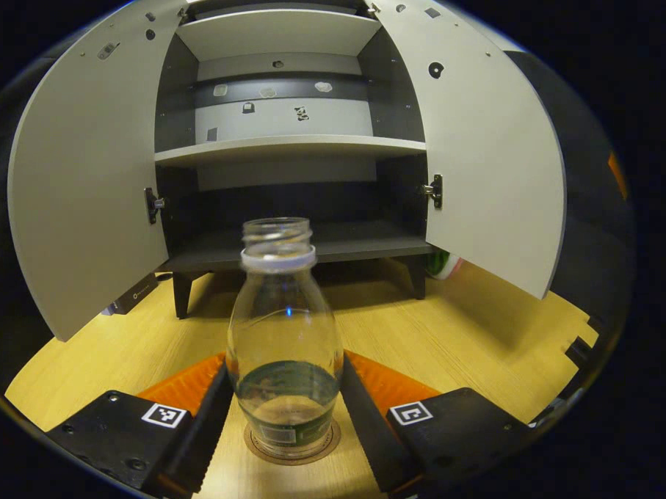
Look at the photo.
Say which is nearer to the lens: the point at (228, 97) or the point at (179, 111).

The point at (179, 111).

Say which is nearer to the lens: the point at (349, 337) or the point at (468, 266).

The point at (349, 337).

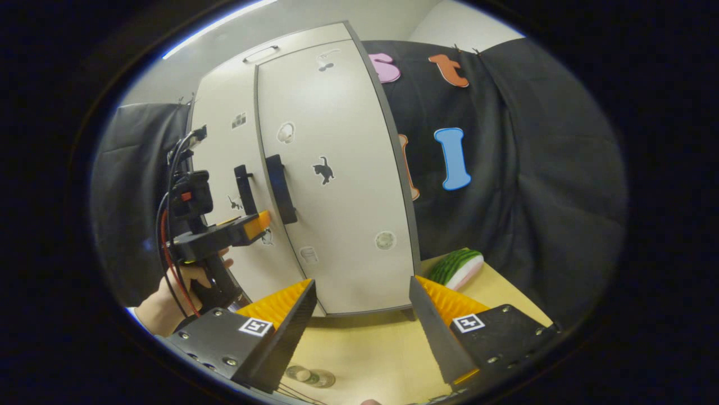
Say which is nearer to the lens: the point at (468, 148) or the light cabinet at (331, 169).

The light cabinet at (331, 169).

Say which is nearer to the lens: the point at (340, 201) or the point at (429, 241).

The point at (340, 201).

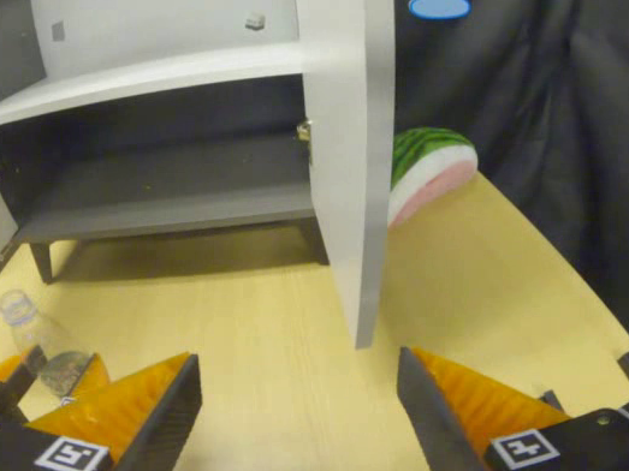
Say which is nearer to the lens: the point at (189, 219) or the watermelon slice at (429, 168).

The point at (189, 219).

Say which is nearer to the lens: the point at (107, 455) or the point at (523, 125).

The point at (107, 455).

